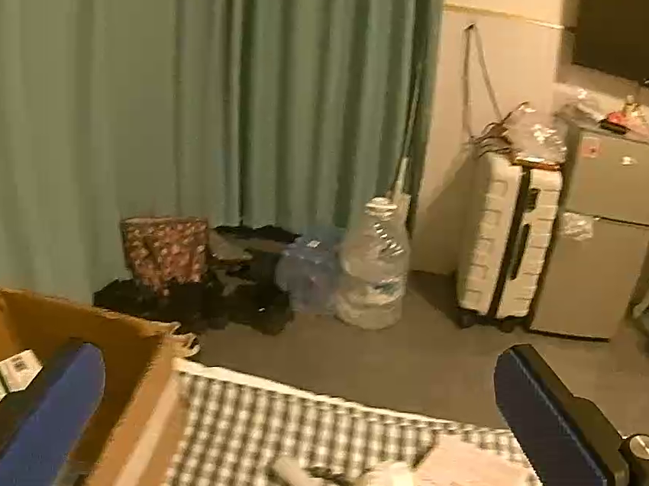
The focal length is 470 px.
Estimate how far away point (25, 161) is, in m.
1.015
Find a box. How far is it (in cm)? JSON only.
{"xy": [130, 440], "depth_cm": 30.0}
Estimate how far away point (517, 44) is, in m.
1.632
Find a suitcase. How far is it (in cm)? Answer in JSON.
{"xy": [507, 236], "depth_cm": 148.9}
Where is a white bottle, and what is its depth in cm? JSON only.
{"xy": [376, 250], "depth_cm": 150.4}
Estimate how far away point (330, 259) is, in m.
1.649
